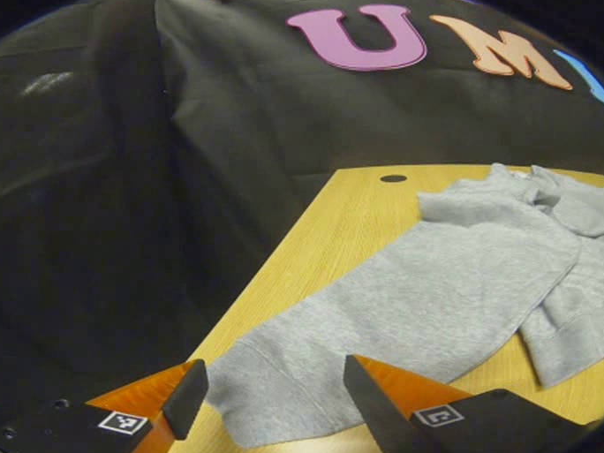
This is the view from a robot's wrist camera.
- At what distance from the camera does the surface at column 114, row 184 appear?
- ~49.2 centimeters
- what depth is the long grey sleeve @ column 271, row 393 at
- ~15.3 centimeters
- How far from the camera would you say the surface at column 361, row 273 is?
- ~27.5 centimeters
- Find the depth of the table @ column 324, row 225.
- ~41.9 centimeters
- Compare the depth of the surface at column 162, row 110 and the surface at column 269, row 316; which is closer to the camera?
- The surface at column 269, row 316
